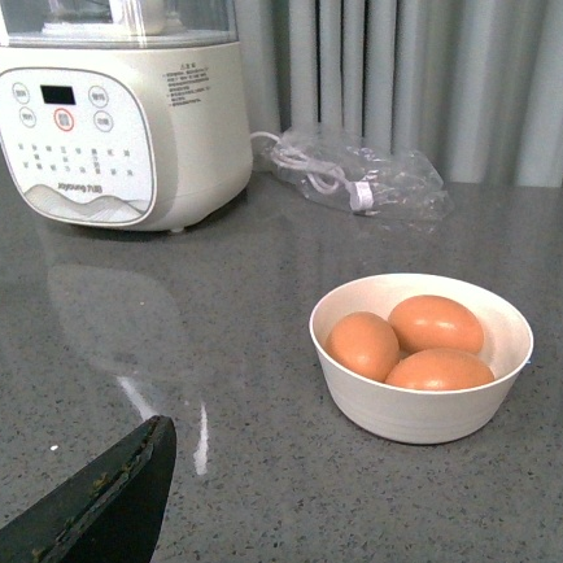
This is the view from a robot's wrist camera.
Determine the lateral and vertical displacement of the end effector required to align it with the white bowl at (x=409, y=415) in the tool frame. right 26 mm and down 90 mm
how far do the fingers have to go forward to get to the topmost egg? 178 mm
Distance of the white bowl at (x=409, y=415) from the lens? 240 mm
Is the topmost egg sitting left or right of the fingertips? right
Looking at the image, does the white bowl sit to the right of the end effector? yes
